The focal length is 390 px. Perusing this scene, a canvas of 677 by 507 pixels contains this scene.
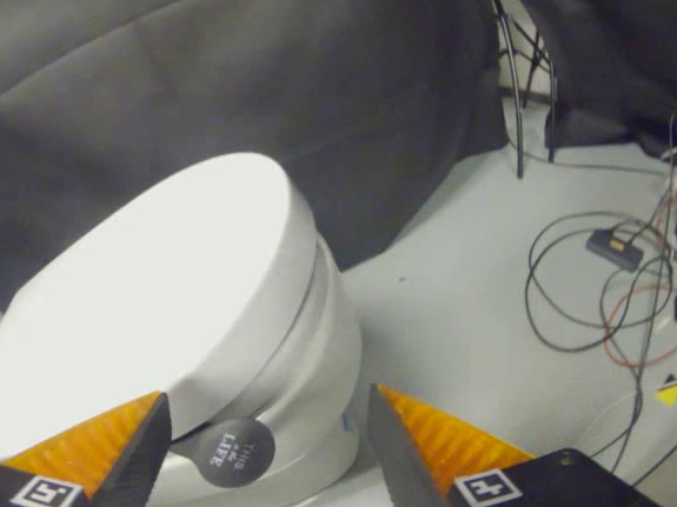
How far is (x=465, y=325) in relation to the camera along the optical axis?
630 mm

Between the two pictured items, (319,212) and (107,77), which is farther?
(319,212)

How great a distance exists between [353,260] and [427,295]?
22.3 centimetres

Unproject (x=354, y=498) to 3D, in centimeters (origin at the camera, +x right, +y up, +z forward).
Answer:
(3.8, -36.7, 41.3)

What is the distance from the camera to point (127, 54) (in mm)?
484

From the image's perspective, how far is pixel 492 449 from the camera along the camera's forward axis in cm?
9.7

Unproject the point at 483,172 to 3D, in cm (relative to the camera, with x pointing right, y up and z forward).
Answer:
(38.3, 23.7, 94.0)

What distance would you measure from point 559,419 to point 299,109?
700 mm

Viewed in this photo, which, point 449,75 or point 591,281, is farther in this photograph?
point 449,75

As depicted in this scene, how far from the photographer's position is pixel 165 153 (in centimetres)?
60.5

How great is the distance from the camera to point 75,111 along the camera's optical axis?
503 millimetres

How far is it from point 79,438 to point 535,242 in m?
0.778

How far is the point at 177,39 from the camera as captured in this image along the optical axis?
50.0 centimetres

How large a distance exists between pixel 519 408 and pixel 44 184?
900 mm

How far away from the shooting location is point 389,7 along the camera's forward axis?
1.869 feet

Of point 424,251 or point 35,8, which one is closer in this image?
point 35,8

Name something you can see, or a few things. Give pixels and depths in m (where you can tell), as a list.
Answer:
- round lid handle (233, 451)
- closed toilet lid (157, 297)
- floor (450, 287): 0.709 m

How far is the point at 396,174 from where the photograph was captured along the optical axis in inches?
31.07
